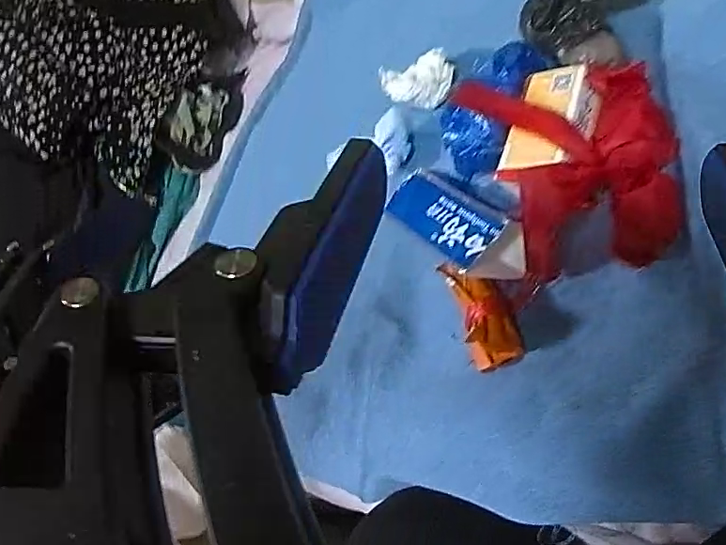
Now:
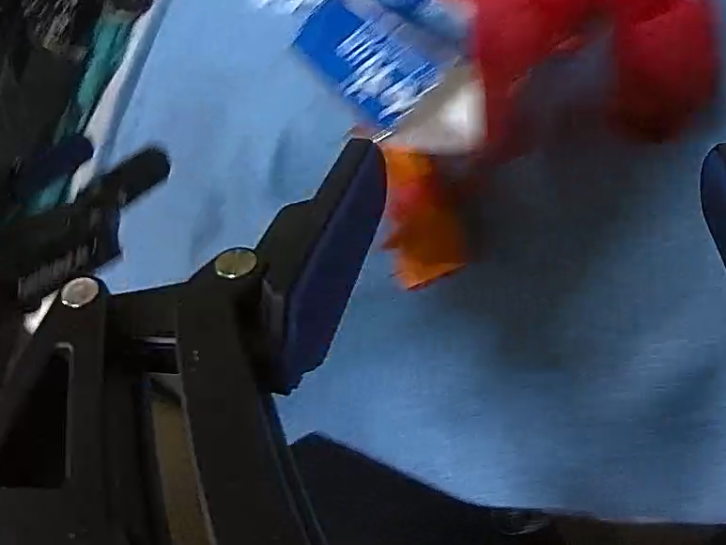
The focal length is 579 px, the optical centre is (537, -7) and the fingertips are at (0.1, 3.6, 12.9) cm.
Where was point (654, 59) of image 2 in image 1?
[639, 214]
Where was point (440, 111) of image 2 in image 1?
[500, 253]
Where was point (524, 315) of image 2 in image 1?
[558, 384]
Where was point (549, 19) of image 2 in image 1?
[571, 192]
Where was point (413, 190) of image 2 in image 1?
[481, 305]
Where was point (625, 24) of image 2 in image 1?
[620, 193]
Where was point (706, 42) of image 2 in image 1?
[675, 197]
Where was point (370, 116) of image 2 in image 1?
[457, 256]
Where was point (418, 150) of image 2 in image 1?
[484, 278]
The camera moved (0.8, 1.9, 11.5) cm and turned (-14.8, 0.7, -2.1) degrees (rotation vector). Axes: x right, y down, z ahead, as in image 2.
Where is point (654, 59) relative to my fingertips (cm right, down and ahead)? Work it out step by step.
In image 1: (639, 214)
Lens distortion: too large to triangulate
Depth ≈ 18.6 cm
Right of the camera = (x - centre x) · depth / focal length = (654 - 537) · 18.6 / 579 = 3.8 cm
Down from the camera = (y - centre y) · depth / focal length = (59 - (-7)) · 18.6 / 579 = 2.1 cm
Offset = (right, down, depth) - fingertips = (3.8, 2.1, 18.6) - (0.1, 3.6, 12.9) = (3.7, -1.5, 5.7) cm
Between the fingers? no
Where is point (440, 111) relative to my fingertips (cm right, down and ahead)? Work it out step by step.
In image 1: (500, 253)
Lens distortion: large, but it mostly cancels out here
Corrected for the turn = (500, 253) rotated by (14.8, -0.7, 2.1) degrees = (490, 87)
Disparity in x = 490 - 440 = 50 px
Pixels from centre = 490 - 537 = -47 px
Depth = (focal length · move right - pixels from centre · move ahead) / disparity = (579 · 0.8 - (-47) · 11.5) / 50 = (463.2 - (-540.5)) / 50 = 1003.7 / 50 = 20.1 cm
Right of the camera = (x - centre x) · depth / focal length = (440 - 537) · 20.1 / 579 = -3.4 cm
Down from the camera = (y - centre y) · depth / focal length = (111 - (-7)) · 20.1 / 579 = 4.1 cm
Offset = (right, down, depth) - fingertips = (-3.4, 4.1, 20.1) - (0.1, 3.6, 12.9) = (-3.5, 0.5, 7.2) cm
Between the fingers? no
